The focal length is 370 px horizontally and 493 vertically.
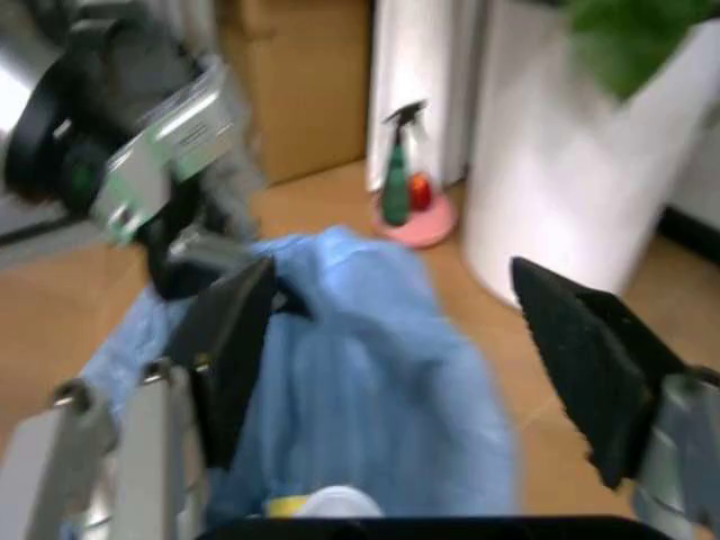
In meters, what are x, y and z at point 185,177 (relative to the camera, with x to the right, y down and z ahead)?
(-0.095, -0.040, 0.199)

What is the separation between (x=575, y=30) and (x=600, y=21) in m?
0.03

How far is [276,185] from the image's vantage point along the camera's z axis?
1.08 metres

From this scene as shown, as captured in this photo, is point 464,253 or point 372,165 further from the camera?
point 372,165

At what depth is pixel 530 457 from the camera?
0.54 metres

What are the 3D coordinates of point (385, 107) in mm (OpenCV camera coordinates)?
(76, -325, 939)

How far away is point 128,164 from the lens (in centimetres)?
18.5

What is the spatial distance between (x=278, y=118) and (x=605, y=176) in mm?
767

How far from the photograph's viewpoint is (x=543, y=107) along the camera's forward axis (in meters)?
0.57

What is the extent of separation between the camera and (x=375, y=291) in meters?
0.23

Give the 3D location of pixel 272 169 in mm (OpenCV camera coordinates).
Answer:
(-241, -227, 1043)

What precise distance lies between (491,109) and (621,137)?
0.22 meters

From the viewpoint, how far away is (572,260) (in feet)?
2.13

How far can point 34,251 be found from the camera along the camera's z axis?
0.87 metres

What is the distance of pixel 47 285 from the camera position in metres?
0.81

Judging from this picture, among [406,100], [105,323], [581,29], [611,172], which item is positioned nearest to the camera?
[581,29]

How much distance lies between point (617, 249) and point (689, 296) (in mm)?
284

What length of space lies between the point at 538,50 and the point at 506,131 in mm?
112

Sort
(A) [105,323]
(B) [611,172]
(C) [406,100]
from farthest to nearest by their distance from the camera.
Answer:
(C) [406,100], (A) [105,323], (B) [611,172]

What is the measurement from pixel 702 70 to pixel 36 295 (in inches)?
48.75

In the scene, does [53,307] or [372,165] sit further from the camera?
[372,165]

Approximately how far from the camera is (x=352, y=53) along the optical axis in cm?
100.2
